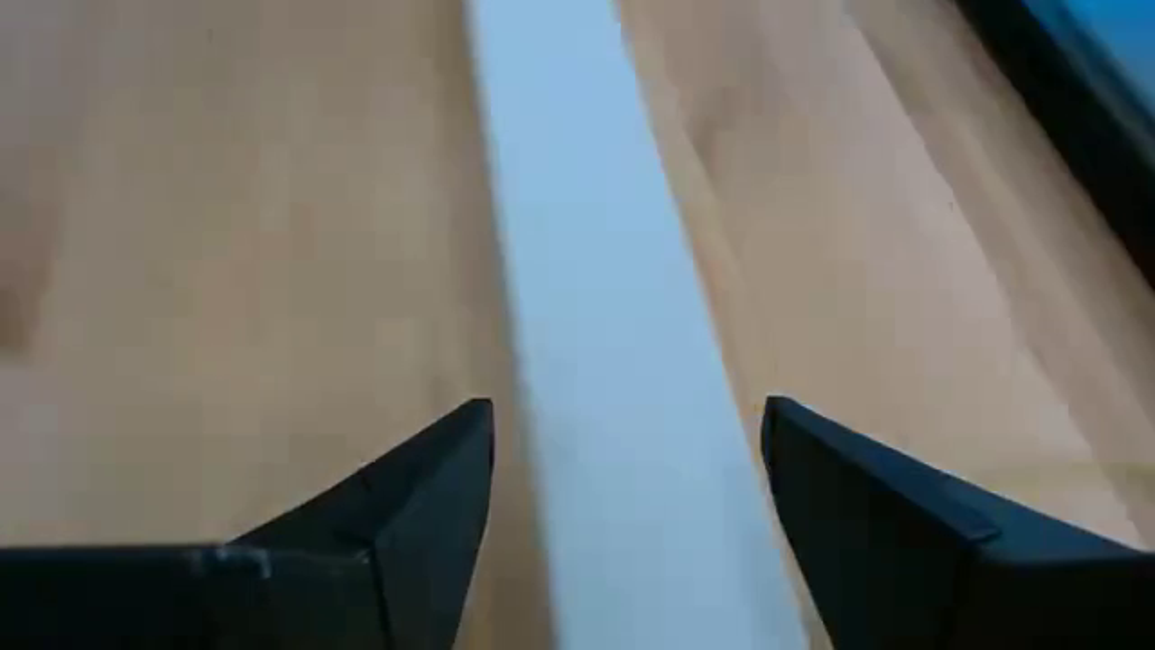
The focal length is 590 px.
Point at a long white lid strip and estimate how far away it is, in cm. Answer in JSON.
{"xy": [668, 575], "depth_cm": 13.1}
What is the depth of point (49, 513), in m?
0.12
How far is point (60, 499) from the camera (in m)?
0.12
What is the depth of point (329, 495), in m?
0.07
